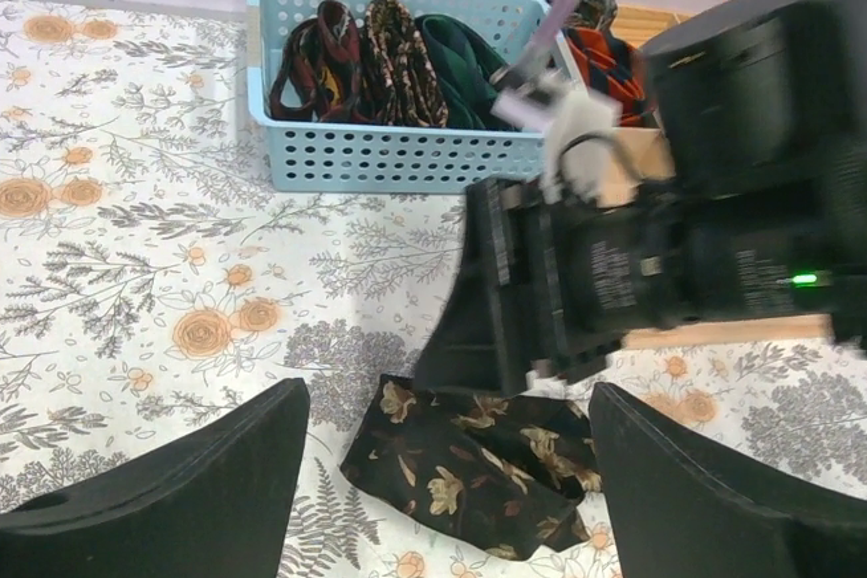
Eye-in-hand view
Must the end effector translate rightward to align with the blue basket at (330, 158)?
No
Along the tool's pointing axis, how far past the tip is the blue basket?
Close to 32.0 centimetres.
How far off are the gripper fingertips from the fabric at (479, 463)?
20.3 centimetres in a straight line.
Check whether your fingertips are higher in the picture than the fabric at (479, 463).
Yes.
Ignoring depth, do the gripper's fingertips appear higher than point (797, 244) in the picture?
No.
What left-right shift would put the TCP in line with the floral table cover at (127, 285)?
Roughly 24.4 centimetres left for the floral table cover.
